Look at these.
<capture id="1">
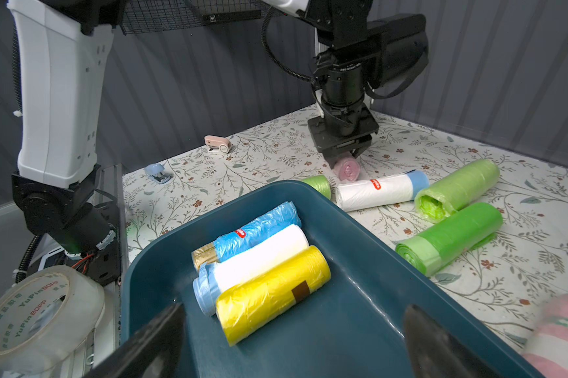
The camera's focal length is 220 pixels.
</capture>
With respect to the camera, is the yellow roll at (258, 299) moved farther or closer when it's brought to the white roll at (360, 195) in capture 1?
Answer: farther
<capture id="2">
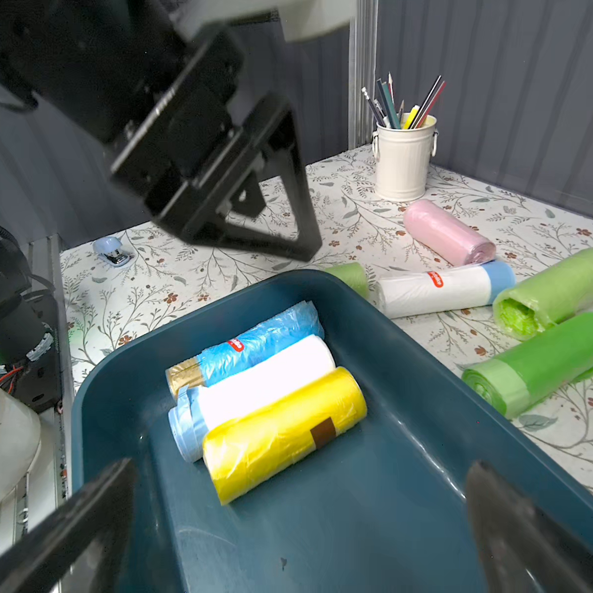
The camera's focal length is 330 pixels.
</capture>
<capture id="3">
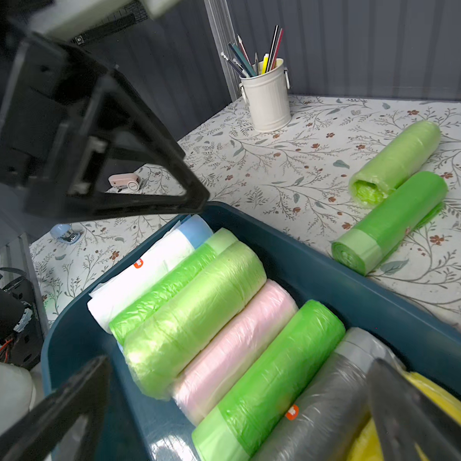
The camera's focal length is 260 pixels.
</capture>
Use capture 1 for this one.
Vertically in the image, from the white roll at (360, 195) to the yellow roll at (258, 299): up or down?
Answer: down
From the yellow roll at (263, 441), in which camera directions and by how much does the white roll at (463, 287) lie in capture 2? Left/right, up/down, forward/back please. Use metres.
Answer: 0.206 to the right, 0.107 up, 0.121 forward
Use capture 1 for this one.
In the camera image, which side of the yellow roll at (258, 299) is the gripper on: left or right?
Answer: right
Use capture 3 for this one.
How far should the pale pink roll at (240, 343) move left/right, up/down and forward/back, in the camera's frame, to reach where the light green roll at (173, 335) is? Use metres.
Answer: 0.053 to the left, 0.014 up, 0.020 back
